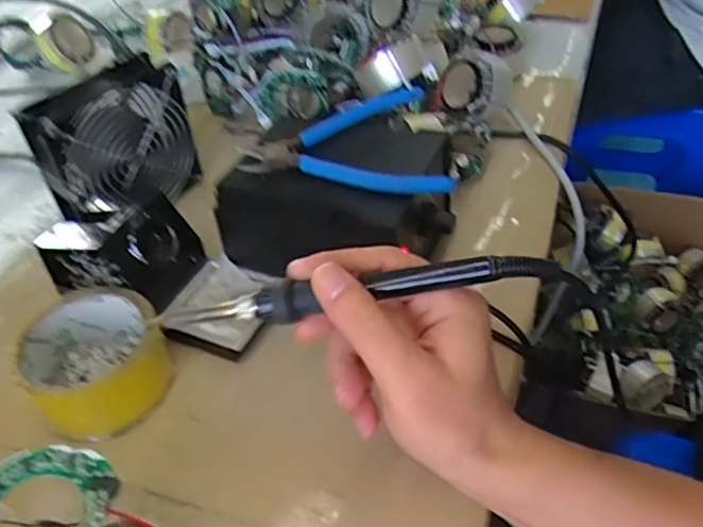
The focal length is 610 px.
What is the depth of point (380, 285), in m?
0.288
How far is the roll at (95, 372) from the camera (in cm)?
39.6
